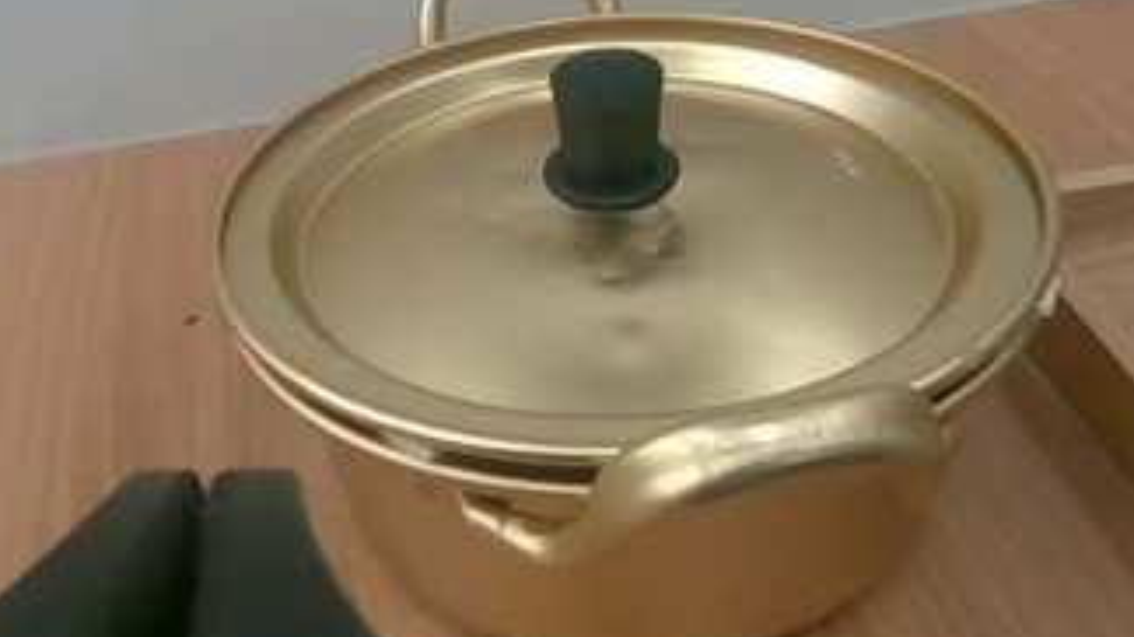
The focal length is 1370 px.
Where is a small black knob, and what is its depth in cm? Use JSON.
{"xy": [610, 162], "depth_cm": 27.5}
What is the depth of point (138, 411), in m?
0.366
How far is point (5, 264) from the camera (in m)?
0.440
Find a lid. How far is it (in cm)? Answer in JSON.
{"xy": [554, 239], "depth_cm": 27.2}
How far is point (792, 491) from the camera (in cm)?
22.3
